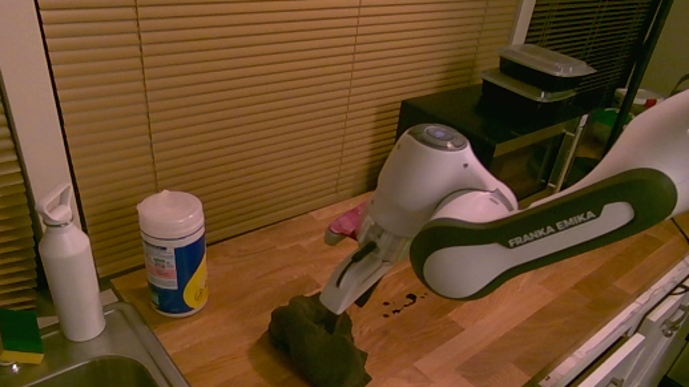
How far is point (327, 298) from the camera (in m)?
0.701
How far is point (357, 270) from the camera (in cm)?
67.8
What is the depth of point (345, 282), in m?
0.678
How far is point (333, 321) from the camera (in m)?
0.785
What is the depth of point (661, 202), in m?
0.477
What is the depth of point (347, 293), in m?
0.681
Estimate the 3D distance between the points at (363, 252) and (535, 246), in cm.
22.1
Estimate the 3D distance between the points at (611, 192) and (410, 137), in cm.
22.3
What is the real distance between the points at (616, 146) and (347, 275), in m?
0.329
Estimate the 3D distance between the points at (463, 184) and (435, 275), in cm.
12.5
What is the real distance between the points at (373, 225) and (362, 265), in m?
0.054
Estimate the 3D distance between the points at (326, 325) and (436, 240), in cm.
29.6
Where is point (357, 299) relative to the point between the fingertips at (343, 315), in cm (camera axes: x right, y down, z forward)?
2.3, -2.3, 2.5
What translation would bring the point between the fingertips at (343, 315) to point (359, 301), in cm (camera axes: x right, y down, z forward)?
2.7, -2.1, 2.2
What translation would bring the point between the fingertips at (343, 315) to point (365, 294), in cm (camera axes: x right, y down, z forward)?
3.5, -3.3, 0.8
